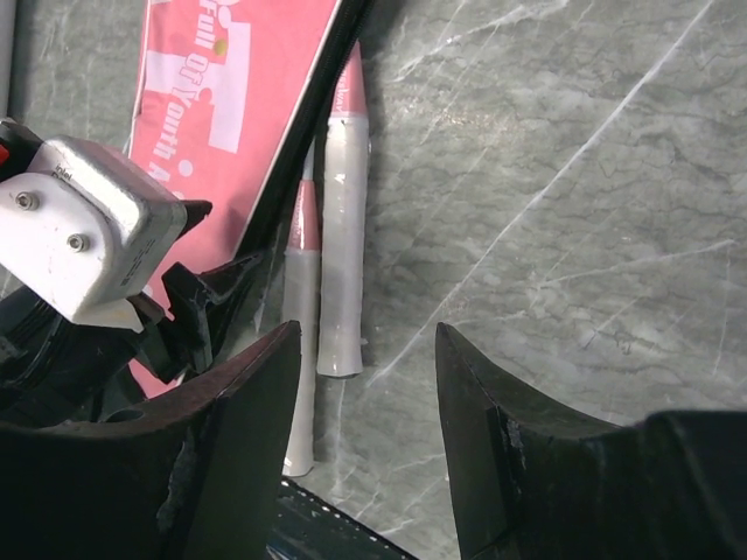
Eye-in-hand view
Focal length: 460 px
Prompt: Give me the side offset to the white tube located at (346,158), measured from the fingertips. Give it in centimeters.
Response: left 2 cm

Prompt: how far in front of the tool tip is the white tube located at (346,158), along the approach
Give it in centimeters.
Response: 15 cm

